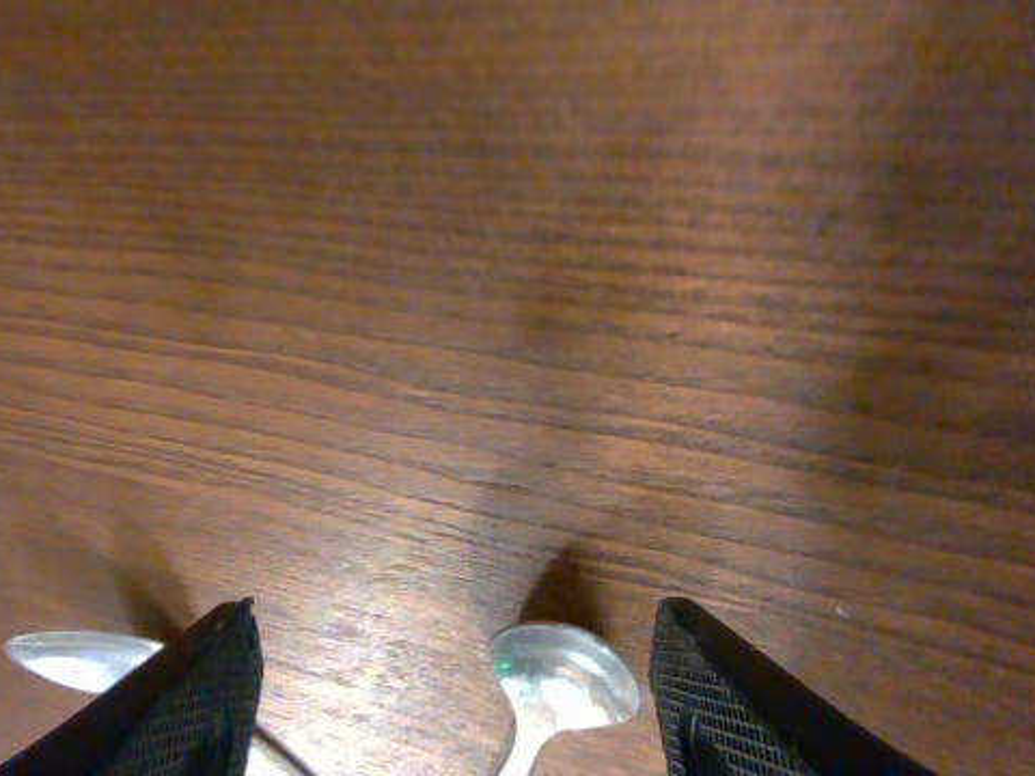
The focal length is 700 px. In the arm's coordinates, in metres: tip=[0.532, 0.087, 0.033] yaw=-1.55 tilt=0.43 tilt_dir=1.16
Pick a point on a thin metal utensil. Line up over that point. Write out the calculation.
Thin metal utensil: pixel (568, 680)
Going straight down, the gripper lands at: (529, 529)
Gap right in the image: about 0.009 m
Gap up in the image: about -0.024 m
Image right, in the arm's axes = (cos(yaw), sin(yaw)) = (cos(-1.55), sin(-1.55)) = (0.021, -1.000)
Image up, in the arm's axes = (-sin(yaw), cos(yaw)) = (1.000, 0.021)
Move = gap right * image right + gap up * image up = 0.009 * (0.021, -1.000) + (-0.024) * (1.000, 0.021) = (-0.024, -0.010) m
Target = tip + move = (0.532, 0.087) + (-0.024, -0.010) = (0.508, 0.077) m
Length of the move = sqrt((-0.024)^2 + (-0.010)^2) = 0.026 m
Already lined up (within 0.02 m)? 0.026 >= 0.02, so no
